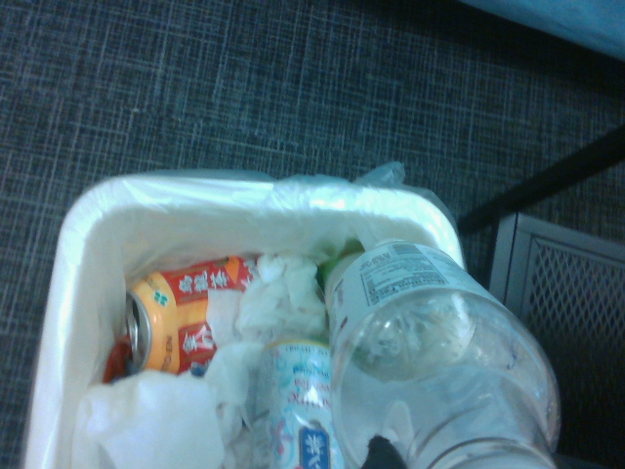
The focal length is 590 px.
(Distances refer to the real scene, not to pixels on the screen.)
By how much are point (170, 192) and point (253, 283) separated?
0.120 metres

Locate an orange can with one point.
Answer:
[171, 321]

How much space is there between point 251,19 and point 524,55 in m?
0.394

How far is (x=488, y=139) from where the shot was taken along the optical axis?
2.704 feet

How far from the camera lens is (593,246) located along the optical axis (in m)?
0.709

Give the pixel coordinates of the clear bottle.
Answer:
[440,362]

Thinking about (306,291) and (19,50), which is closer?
(306,291)

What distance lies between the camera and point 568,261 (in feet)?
2.296

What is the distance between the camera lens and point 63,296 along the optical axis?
325 mm

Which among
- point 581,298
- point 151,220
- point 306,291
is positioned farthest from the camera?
point 581,298

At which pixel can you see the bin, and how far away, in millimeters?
[77,255], 329 millimeters

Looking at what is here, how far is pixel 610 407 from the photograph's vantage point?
671mm

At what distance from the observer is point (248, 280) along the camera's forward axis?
443mm

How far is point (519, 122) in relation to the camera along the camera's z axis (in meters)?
0.838

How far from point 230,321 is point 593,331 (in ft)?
1.507

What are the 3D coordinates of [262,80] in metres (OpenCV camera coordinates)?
(-0.068, -0.196, 0.784)

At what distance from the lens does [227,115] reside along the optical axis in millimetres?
767

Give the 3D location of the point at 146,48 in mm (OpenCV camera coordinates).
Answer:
(-214, -232, 766)

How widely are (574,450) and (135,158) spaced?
2.004 ft

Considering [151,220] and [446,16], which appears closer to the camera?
[151,220]
